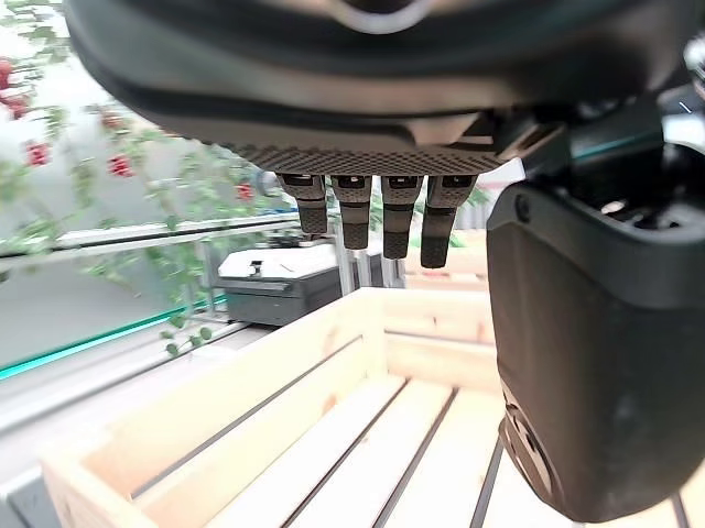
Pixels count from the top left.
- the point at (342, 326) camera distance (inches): 17.4
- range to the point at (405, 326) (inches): 18.8
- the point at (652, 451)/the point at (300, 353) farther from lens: point at (300, 353)
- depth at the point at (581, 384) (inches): 2.6
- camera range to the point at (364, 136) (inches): 2.4
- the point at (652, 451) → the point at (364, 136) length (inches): 3.2
